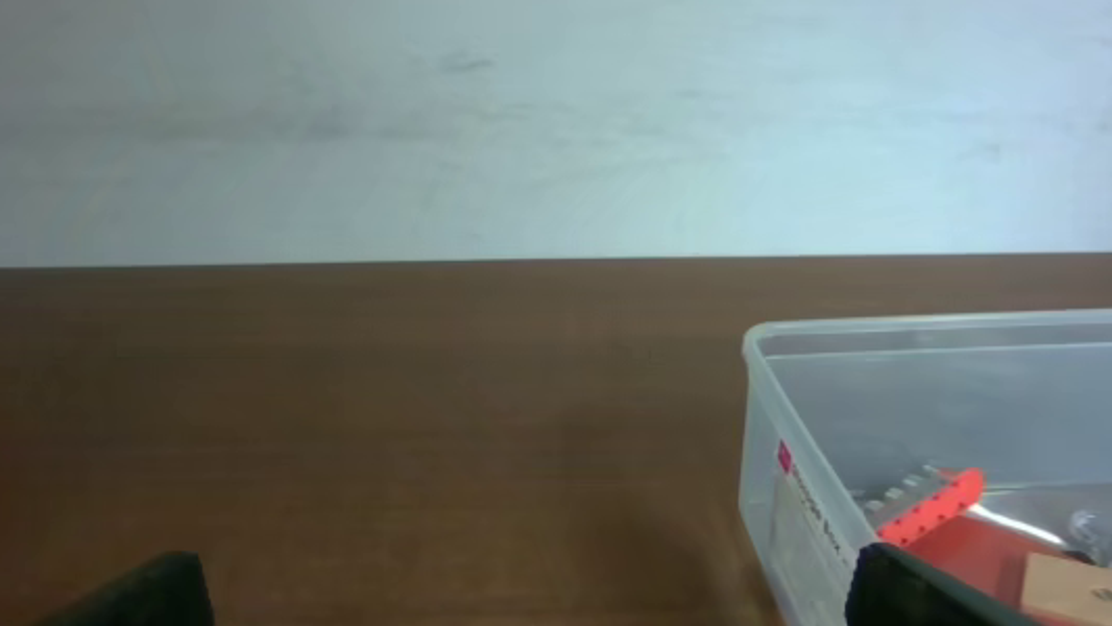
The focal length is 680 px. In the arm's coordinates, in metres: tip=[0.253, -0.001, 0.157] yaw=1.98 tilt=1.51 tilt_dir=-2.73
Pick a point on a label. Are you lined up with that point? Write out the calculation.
Label: at (812, 558)
Going straight down, the gripper lands: below the picture
Error right in the picture ≈ 0.100 m
Error up in the picture ≈ 0.106 m
Picture right, in the arm's axes = (cos(yaw), sin(yaw)) = (cos(1.98), sin(1.98)) = (-0.398, 0.917)
Picture up, in the arm's axes = (-sin(yaw), cos(yaw)) = (-0.917, -0.398)
Move = error right * picture right + error up * picture up = 0.100 * (-0.398, 0.917) + 0.106 * (-0.917, -0.398) = (-0.137, 0.050) m
Target = tip + move = (0.253, -0.001) + (-0.137, 0.050) = (0.116, 0.049) m
Length of the move = sqrt((-0.137)^2 + 0.050^2) = 0.146 m
Lined up (within 0.02 m)? 0.146 >= 0.02, so no
